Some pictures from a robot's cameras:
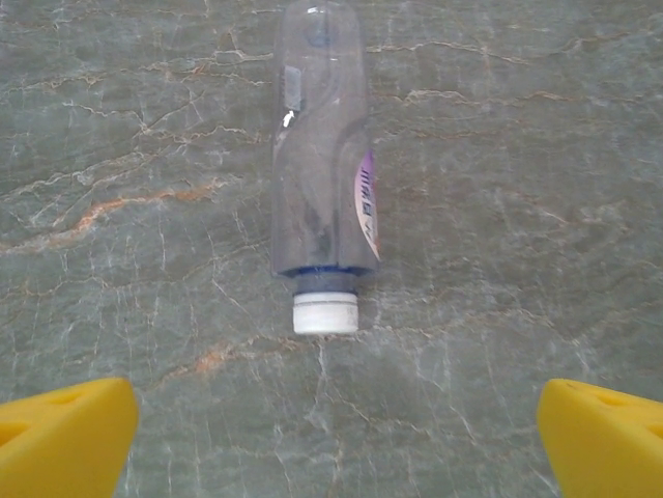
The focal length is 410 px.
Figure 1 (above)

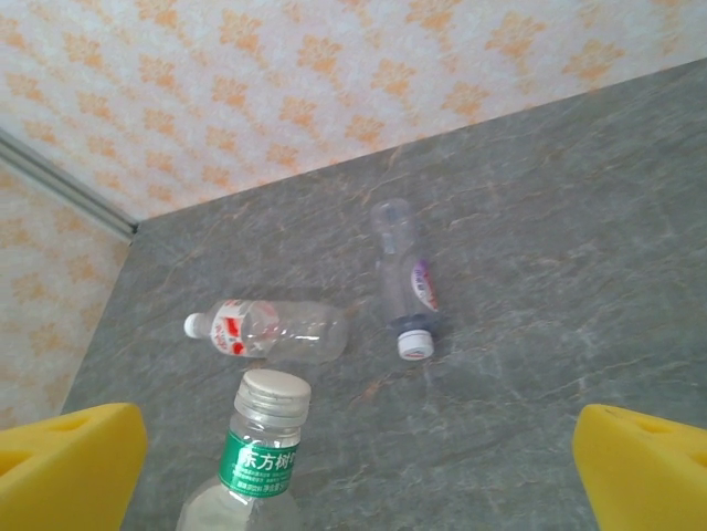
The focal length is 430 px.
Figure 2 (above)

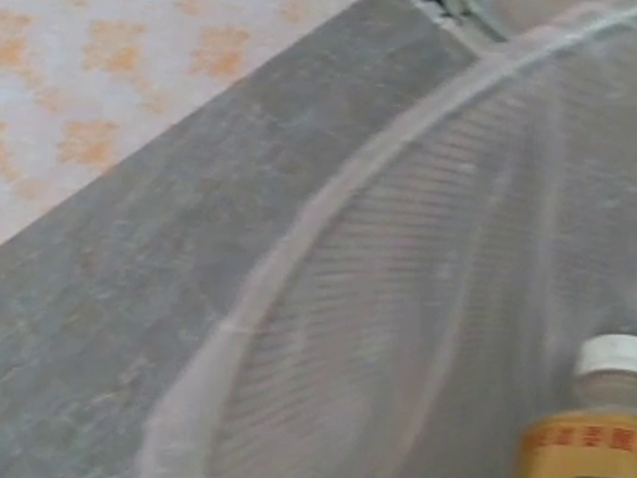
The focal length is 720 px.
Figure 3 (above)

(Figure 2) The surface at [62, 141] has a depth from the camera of 0.71 m.
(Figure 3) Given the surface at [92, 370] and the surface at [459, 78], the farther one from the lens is the surface at [92, 370].
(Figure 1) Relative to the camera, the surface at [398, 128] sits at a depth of 0.26 m.
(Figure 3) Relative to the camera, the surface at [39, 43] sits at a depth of 0.55 m.
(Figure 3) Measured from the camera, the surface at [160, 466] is 0.15 m away.
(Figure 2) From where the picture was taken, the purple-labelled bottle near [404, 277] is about 0.43 m away.
